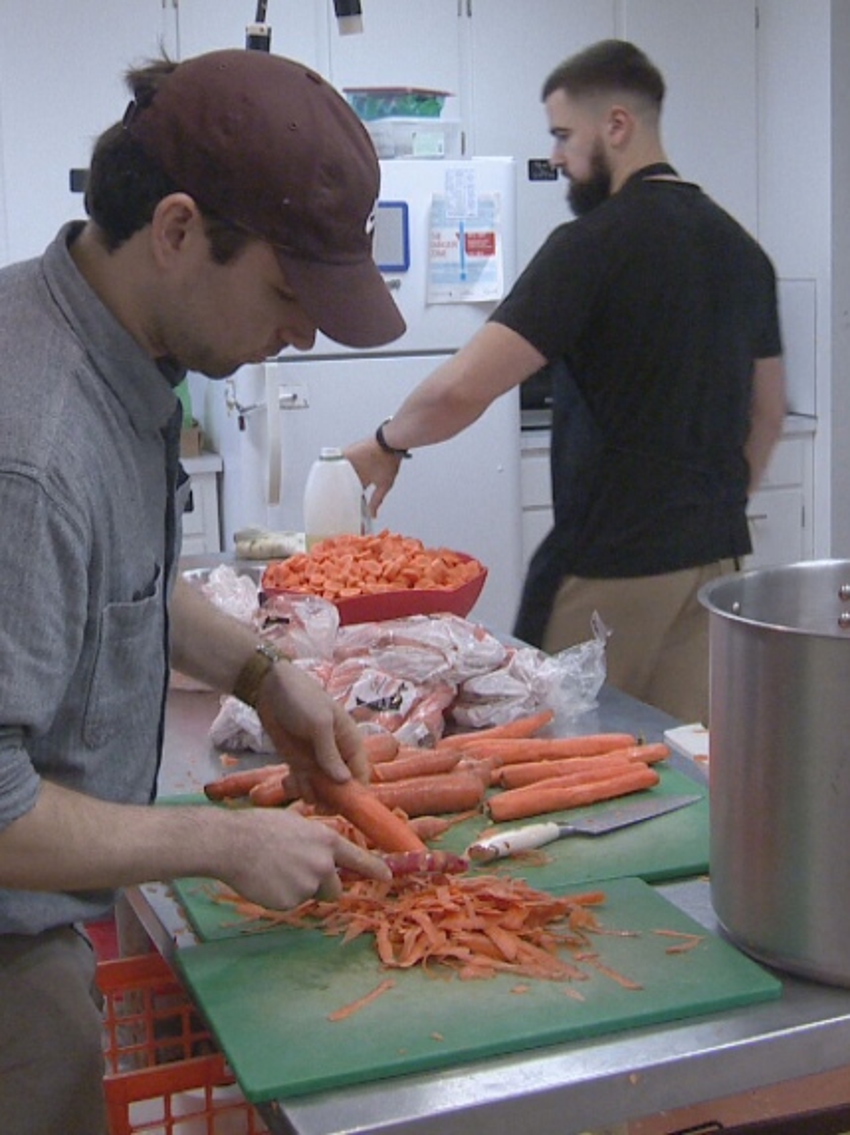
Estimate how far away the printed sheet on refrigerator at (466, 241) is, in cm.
466.8
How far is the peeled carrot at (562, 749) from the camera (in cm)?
190.9
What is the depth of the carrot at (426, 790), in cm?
173.7
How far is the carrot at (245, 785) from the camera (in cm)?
184.4
